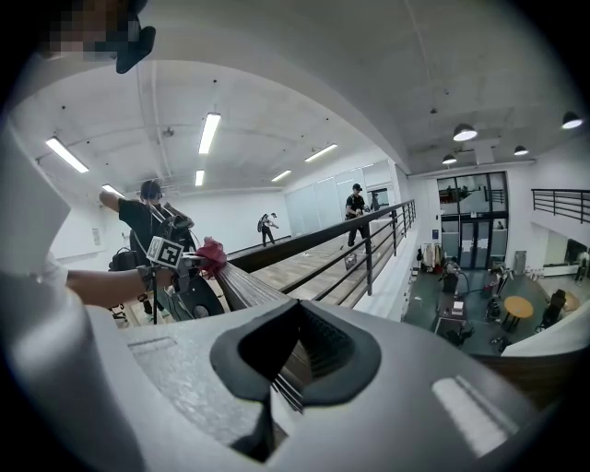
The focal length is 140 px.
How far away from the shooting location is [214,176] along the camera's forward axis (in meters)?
4.954

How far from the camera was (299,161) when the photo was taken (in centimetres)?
585.4

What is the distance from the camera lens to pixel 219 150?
3619 mm

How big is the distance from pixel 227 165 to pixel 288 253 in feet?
18.583

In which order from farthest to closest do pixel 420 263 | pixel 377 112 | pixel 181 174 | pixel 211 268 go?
pixel 420 263 > pixel 181 174 > pixel 377 112 > pixel 211 268

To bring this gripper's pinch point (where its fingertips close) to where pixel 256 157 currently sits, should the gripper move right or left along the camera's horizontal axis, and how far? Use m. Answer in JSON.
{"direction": "left", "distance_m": 1.612}

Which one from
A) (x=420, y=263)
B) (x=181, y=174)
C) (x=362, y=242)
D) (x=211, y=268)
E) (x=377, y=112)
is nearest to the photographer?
(x=211, y=268)

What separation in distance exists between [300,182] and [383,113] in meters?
4.514

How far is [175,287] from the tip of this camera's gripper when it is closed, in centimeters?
41.8

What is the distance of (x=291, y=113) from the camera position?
9.169ft

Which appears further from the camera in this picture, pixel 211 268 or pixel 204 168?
pixel 204 168

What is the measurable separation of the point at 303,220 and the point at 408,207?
4.238 metres

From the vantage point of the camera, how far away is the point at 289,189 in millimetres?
6723

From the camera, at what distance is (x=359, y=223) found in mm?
1142

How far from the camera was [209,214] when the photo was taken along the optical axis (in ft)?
16.828

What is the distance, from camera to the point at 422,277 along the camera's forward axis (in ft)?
16.388

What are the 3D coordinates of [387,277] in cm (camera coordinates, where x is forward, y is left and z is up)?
(159.9, -114.8, -59.2)

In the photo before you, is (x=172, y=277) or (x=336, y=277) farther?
(x=336, y=277)

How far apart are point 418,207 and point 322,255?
5.430 metres

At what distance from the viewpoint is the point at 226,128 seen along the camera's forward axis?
107.90 inches

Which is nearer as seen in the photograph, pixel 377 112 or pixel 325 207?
pixel 377 112

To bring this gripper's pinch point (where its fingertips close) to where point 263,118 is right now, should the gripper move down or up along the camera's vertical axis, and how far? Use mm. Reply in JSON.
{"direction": "up", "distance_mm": 2841}

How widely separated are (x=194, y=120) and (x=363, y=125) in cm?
332.3

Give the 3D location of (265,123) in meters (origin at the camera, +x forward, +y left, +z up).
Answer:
(2.951, 0.889, 2.802)

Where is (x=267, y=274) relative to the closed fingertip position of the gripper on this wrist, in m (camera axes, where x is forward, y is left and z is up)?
(2.802, 0.691, -0.849)

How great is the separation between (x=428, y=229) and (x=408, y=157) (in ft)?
11.074

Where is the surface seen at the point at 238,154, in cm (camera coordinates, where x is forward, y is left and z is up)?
(419.0, 212.1, 270.4)
